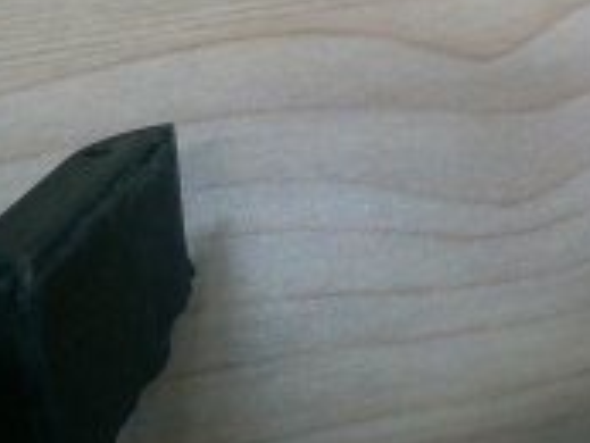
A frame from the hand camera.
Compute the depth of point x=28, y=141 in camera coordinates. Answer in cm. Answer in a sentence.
The depth of point x=28, y=141 is 11.9 centimetres.
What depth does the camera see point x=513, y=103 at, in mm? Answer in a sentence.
In camera coordinates, point x=513, y=103 has a depth of 109 millimetres.
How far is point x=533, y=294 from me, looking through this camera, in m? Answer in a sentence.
The z-distance from the camera to point x=533, y=294 is 0.098 metres.
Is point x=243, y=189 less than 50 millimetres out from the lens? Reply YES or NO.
NO
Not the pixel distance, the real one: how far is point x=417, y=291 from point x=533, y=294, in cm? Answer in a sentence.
The estimated distance from point x=533, y=294 to point x=417, y=291 is 1.6 centimetres.
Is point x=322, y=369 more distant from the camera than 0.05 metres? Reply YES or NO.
YES
